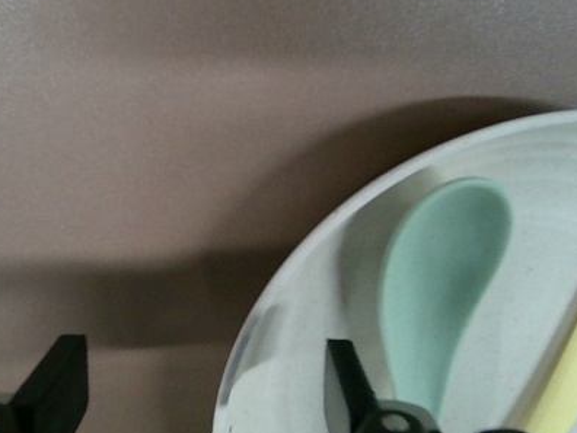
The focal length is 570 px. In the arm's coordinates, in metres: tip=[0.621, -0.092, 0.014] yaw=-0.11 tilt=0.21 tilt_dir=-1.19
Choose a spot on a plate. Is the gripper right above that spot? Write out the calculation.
Plate: pixel (293, 410)
Spot straight below the gripper: (202, 345)
Gap right in the image: about 0.030 m
Gap up in the image: about -0.024 m
Image right, in the arm's axes = (cos(yaw), sin(yaw)) = (cos(-0.11), sin(-0.11)) = (0.994, -0.110)
Image up, in the arm's axes = (-sin(yaw), cos(yaw)) = (0.110, 0.994)
Move = gap right * image right + gap up * image up = 0.030 * (0.994, -0.110) + (-0.024) * (0.110, 0.994) = (0.027, -0.027) m
Goal = tip + move = (0.621, -0.092) + (0.027, -0.027) = (0.648, -0.119) m
Distance to move = sqrt(0.027^2 + (-0.027)^2) = 0.038 m
Lined up (within 0.02 m)? 0.038 >= 0.02, so no
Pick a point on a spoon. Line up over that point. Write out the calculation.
Spoon: pixel (440, 273)
Spot straight below the gripper: (202, 345)
Gap right in the image: about 0.072 m
Gap up in the image: about 0.027 m
Image right, in the arm's axes = (cos(yaw), sin(yaw)) = (cos(-0.11), sin(-0.11)) = (0.994, -0.110)
Image up, in the arm's axes = (-sin(yaw), cos(yaw)) = (0.110, 0.994)
Move = gap right * image right + gap up * image up = 0.072 * (0.994, -0.110) + 0.027 * (0.110, 0.994) = (0.075, 0.019) m
Goal = tip + move = (0.621, -0.092) + (0.075, 0.019) = (0.696, -0.073) m
Distance to move = sqrt(0.075^2 + 0.019^2) = 0.077 m
Lined up to begin with (within 0.02 m)? 0.077 >= 0.02, so no
